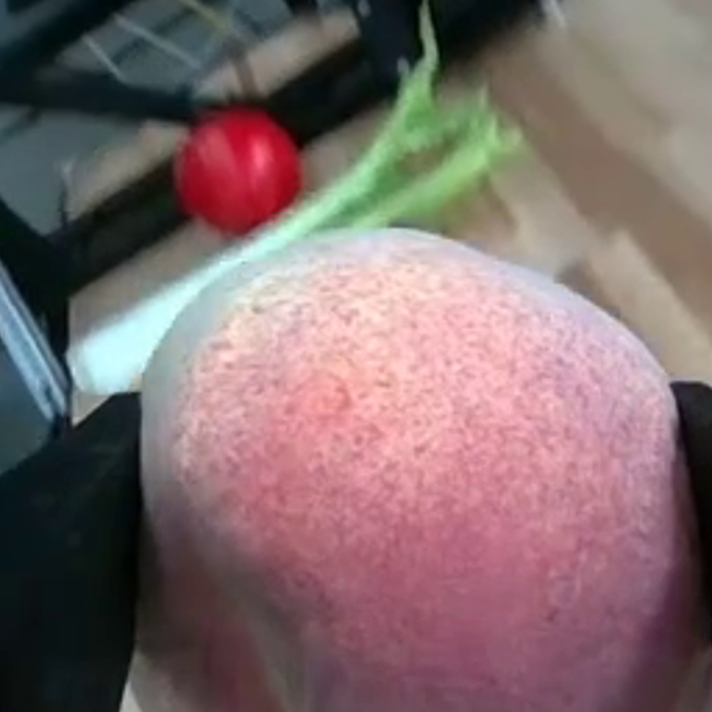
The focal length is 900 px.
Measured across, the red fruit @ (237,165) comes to 8.1 cm.
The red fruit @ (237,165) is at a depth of 57.1 cm.
